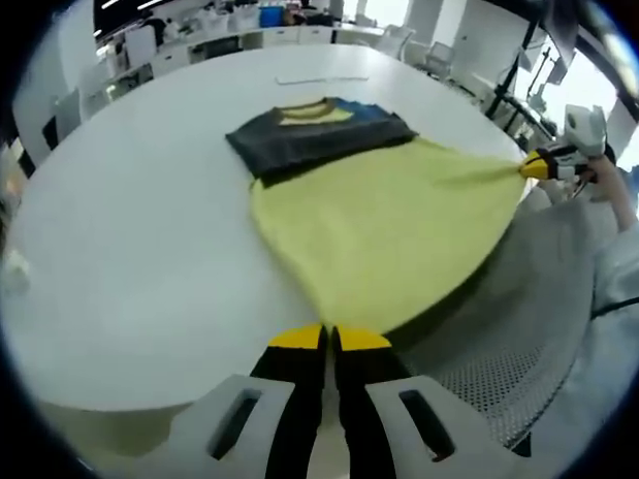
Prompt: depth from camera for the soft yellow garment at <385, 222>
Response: 22.5cm

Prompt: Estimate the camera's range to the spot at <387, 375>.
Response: 6.6cm

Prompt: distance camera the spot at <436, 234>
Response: 21.0cm

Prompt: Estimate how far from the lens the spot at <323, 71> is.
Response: 55.4cm

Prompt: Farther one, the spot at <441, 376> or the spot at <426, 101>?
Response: The spot at <426, 101>

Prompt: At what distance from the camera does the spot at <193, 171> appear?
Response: 29.0cm

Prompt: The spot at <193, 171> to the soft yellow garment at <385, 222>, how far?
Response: 28.9cm

